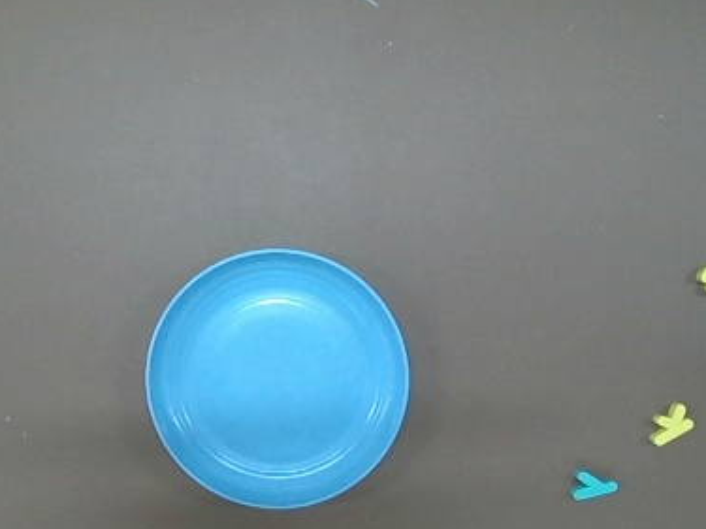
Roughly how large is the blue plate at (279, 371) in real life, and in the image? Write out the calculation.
True size: about 19.5 cm
Opposite edges: (147, 378), (407, 378)
Apparent size = 407 - 147 = 260 px
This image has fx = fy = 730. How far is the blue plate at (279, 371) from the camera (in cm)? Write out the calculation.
Depth = focal length * true size / apparent size = 730 * 19.5 / 260 = 54.8 cm
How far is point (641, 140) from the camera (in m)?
0.554
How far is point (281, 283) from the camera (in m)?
0.558
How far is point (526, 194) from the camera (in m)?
0.558
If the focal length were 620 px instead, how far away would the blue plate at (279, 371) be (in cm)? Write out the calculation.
Depth = focal length * true size / apparent size = 620 * 19.5 / 260 = 46.5 cm
